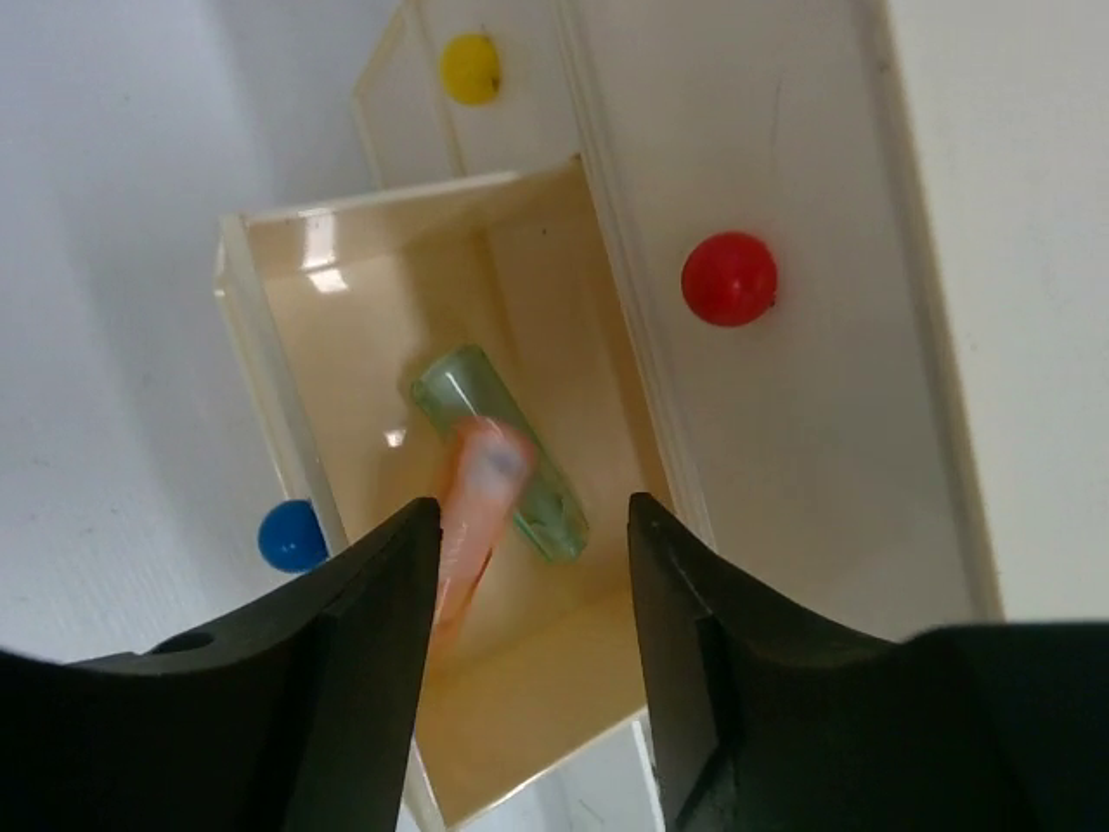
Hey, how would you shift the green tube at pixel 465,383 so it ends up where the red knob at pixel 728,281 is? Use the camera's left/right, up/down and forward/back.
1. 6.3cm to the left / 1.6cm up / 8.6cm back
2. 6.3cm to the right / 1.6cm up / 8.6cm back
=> 2
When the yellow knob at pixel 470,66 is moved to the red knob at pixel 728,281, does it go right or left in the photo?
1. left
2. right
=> 2
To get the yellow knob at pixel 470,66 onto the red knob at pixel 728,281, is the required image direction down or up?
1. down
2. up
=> 1
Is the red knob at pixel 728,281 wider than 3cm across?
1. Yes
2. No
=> 2
